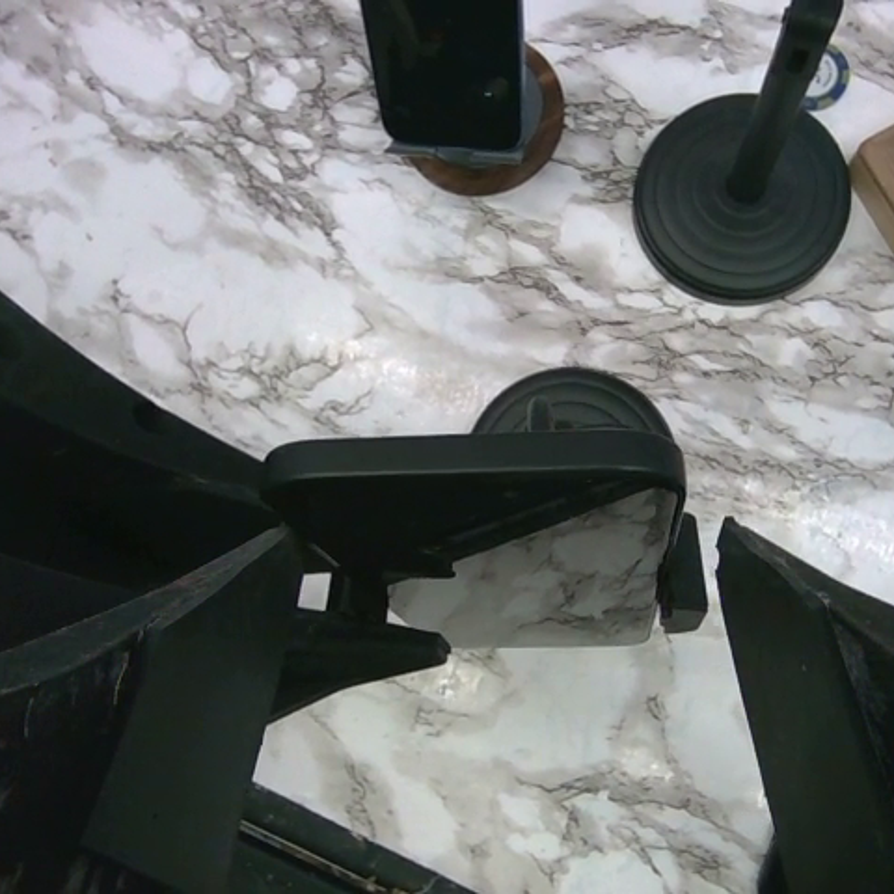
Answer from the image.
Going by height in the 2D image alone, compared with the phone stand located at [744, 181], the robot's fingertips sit lower.
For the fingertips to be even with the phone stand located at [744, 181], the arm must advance 250 millimeters.
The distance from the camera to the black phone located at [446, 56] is 325 millimeters.
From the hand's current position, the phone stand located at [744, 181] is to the right.
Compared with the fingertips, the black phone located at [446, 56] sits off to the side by 32 millimeters left.
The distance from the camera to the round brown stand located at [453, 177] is 404 millimeters.
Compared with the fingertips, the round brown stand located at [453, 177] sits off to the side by 37 millimeters left.
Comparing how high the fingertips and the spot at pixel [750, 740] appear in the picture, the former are higher.
